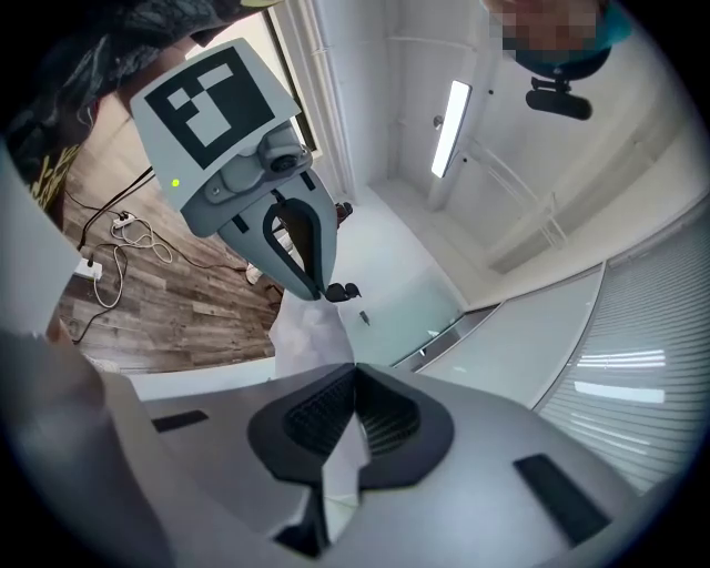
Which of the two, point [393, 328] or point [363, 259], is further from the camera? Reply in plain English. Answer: That would be point [363, 259].
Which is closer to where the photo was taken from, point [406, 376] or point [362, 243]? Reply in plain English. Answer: That's point [406, 376].
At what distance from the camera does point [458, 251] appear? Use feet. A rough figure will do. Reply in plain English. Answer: I'd say 7 ft.
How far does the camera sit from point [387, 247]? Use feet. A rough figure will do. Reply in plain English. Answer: 8 ft or so.
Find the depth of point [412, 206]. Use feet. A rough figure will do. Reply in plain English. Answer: I'd say 8 ft.
